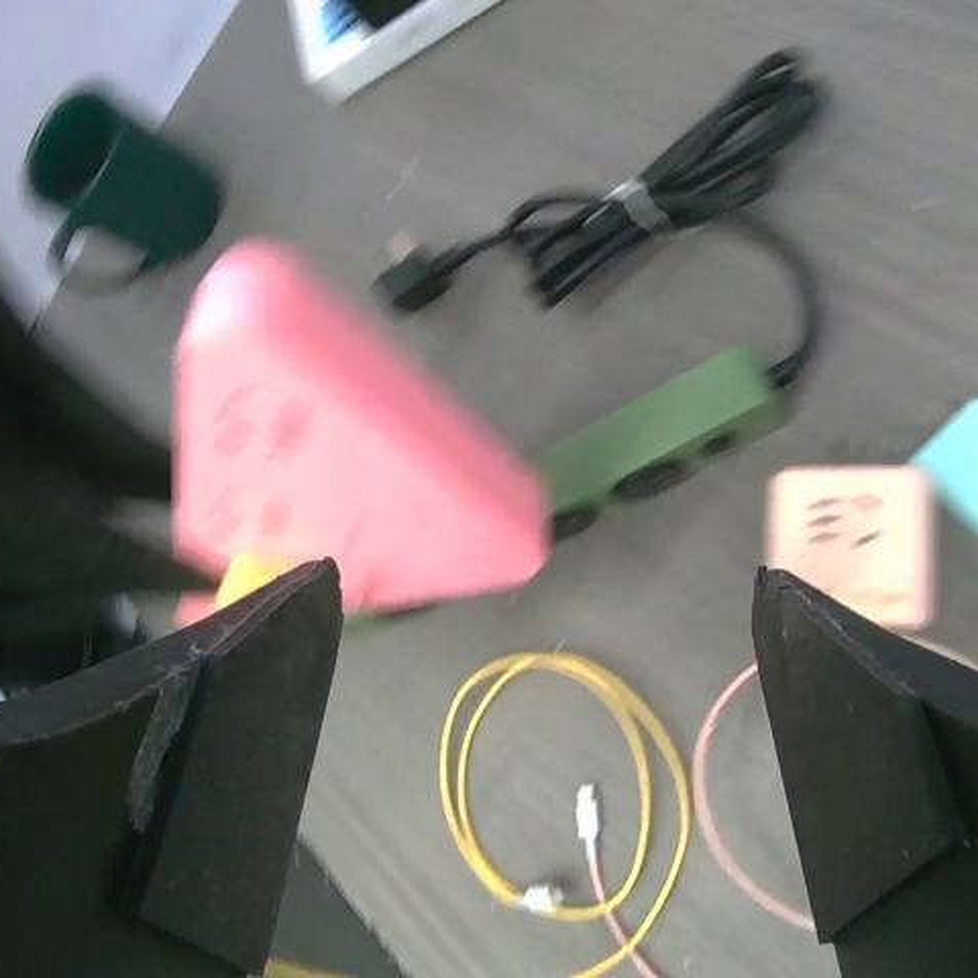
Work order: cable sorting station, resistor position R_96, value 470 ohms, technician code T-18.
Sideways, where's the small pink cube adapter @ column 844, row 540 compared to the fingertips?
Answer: right by 10.5 centimetres
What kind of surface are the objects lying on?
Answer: A grey, flat surface
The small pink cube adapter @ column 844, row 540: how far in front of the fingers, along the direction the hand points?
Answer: 8.7 centimetres
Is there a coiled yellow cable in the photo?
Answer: Yes, there is.
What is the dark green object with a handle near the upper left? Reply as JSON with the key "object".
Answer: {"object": "mug"}
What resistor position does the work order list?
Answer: R_96
